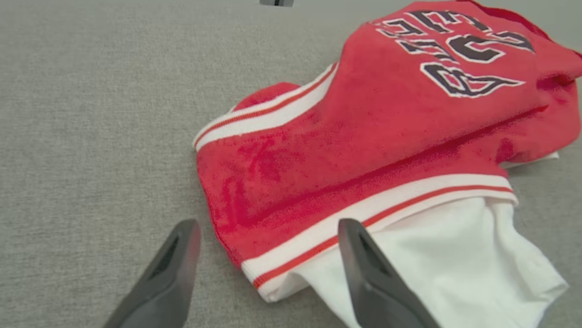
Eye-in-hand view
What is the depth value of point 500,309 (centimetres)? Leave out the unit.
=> 14.7
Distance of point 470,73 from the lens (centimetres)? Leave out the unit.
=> 21.9
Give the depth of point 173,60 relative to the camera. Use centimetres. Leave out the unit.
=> 24.4
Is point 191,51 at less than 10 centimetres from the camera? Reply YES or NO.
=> NO
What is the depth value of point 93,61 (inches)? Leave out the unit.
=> 9.0
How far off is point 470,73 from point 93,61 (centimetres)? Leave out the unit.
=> 23.6
